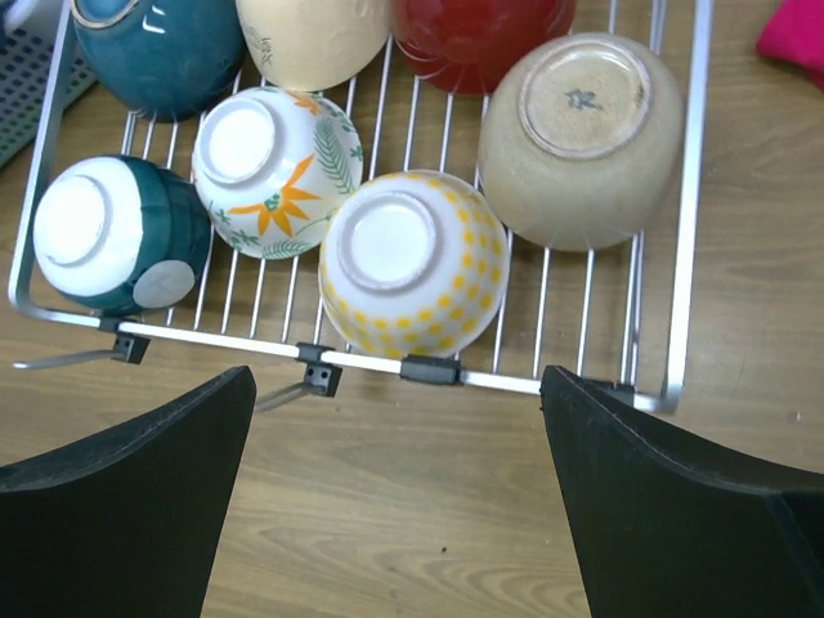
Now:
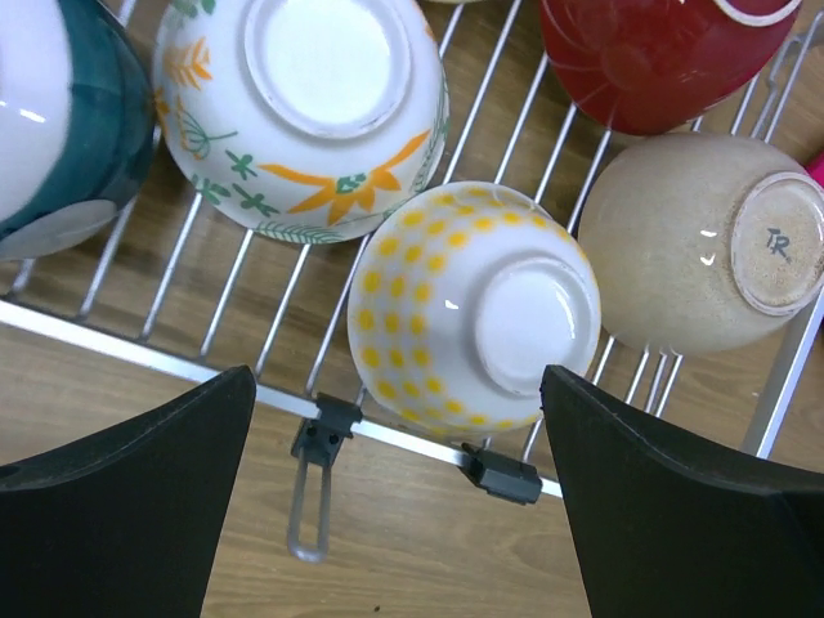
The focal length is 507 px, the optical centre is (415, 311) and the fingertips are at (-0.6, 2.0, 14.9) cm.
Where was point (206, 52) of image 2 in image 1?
[193, 167]
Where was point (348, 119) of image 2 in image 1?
[251, 167]
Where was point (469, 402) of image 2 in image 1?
[366, 309]
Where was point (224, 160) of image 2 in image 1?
[217, 218]
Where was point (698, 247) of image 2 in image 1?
[508, 136]
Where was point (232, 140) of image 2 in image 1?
[213, 205]
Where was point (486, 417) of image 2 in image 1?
[384, 319]
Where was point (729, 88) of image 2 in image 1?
[546, 4]
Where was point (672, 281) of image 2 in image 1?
[511, 171]
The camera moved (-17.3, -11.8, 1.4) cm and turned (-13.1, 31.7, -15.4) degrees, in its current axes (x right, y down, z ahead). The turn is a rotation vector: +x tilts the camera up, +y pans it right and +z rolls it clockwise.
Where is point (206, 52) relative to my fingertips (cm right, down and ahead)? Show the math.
In image 1: (193, 167)
Lens distortion: small
Without the rotation = (193, 167) rotated by (13.1, -31.7, 15.4) degrees = (-282, -275)
Parallax in x = -282 - 206 = -488 px
Pixels from centre = -282 - 415 = -697 px
Depth = (focal length × move right - pixels from centre × move ahead) / parallax = (507 × (-17.3) - (-697) × 1.4) / (-488) = (-8771.1 - (-975.8)) / (-488) = -7795.3 / (-488) = 16.0 cm
Right of the camera ≈ -6.7 cm
Down from the camera ≈ -8.3 cm
From the fingertips = (right, down, depth) - fingertips = (-6.7, -8.3, 16.0) - (-0.6, 2.0, 14.9) = (-6.1, -10.3, 1.1) cm
Would the fingertips close on that exact spot? no
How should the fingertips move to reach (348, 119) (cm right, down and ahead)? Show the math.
In image 1: (251, 167)
Lens distortion: small
Without the rotation = (251, 167) rotated by (13.1, -31.7, 15.4) degrees = (-133, -197)
Parallax in x = -133 - 348 = -481 px
Pixels from centre = -133 - 415 = -548 px
Depth = (focal length × move right - pixels from centre × move ahead) / parallax = (507 × (-17.3) - (-548) × 1.4) / (-481) = (-8771.1 - (-767.2)) / (-481) = -8003.9 / (-481) = 16.6 cm
Right of the camera = (x - centre x) × depth / focal length = (348 - 415) × 16.6 / 507 = -2.2 cm
Down from the camera = (y - centre y) × depth / focal length = (119 - 311) × 16.6 / 507 = -6.3 cm
From the fingertips = (right, down, depth) - fingertips = (-2.2, -6.3, 16.6) - (-0.6, 2.0, 14.9) = (-1.6, -8.3, 1.7) cm
Would the fingertips close on that exact spot? no
